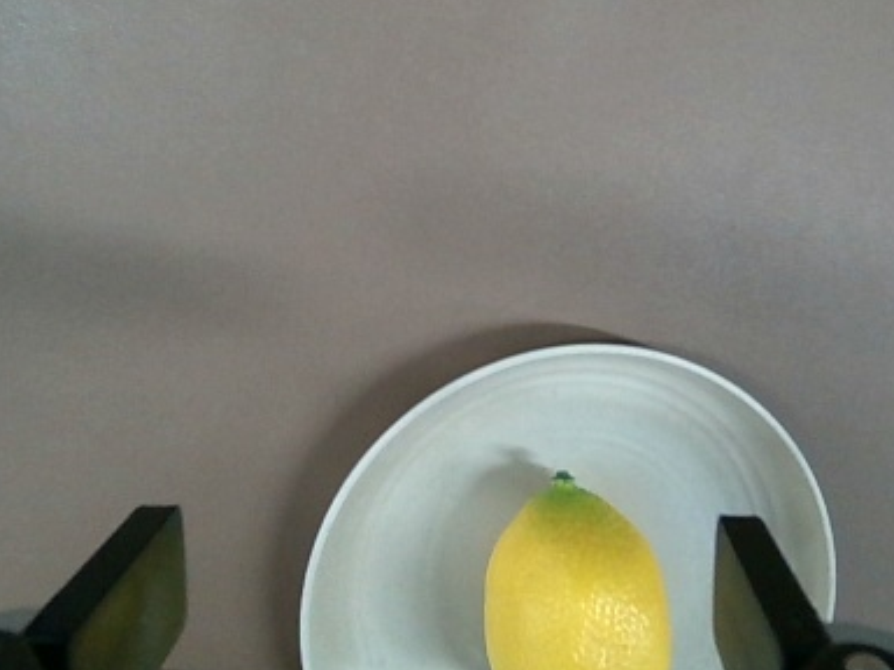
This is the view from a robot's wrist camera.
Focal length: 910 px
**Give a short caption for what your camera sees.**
A lemon on a white plate between gripper fingers

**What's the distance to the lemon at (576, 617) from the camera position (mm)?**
~278 mm

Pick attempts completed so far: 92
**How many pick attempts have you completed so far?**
92 pick attempts

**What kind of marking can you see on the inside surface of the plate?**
Faint concentric rings

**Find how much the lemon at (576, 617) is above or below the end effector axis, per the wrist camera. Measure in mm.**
down by 72 mm

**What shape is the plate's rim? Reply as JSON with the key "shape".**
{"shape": "round"}

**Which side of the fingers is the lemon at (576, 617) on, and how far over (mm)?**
right by 31 mm

